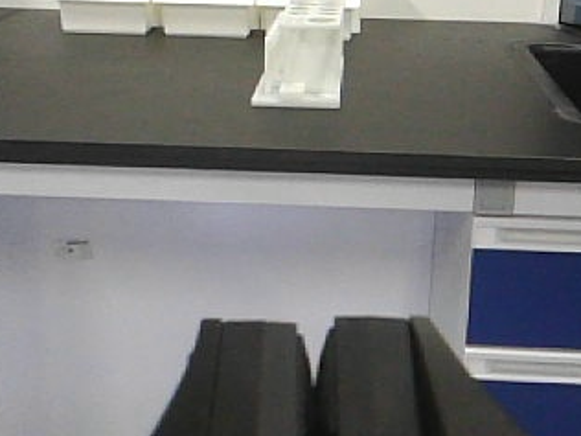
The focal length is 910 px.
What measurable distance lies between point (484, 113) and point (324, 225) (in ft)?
1.13

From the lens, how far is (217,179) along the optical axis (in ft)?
2.89

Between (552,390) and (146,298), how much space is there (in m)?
0.61

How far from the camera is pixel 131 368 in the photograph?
1.36 meters

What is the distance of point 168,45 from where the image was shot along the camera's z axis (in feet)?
4.26

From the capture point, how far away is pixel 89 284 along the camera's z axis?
1324mm

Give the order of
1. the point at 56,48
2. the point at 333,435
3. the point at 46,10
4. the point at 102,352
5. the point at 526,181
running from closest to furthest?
the point at 333,435 < the point at 526,181 < the point at 56,48 < the point at 102,352 < the point at 46,10

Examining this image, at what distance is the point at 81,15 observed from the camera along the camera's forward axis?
4.488 ft

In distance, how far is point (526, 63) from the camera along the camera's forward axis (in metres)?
1.21

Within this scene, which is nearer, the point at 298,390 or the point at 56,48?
the point at 298,390

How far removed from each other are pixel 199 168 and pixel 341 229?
419 mm

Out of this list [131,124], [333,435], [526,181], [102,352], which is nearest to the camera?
[333,435]

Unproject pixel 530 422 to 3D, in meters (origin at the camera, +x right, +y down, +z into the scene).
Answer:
(0.247, 0.209, 0.958)

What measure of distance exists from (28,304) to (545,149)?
2.656 ft

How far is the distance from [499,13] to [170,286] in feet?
2.36

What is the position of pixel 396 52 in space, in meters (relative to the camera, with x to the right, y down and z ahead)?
(0.150, -0.234, 1.271)

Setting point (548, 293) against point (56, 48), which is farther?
point (56, 48)

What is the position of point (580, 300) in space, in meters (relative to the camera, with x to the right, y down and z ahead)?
(0.288, 0.082, 0.912)

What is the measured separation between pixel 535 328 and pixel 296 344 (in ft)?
2.82

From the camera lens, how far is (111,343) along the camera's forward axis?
1.35 m

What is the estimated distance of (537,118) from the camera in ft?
3.16

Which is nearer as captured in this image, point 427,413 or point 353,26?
point 427,413

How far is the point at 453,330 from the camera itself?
1.02 m
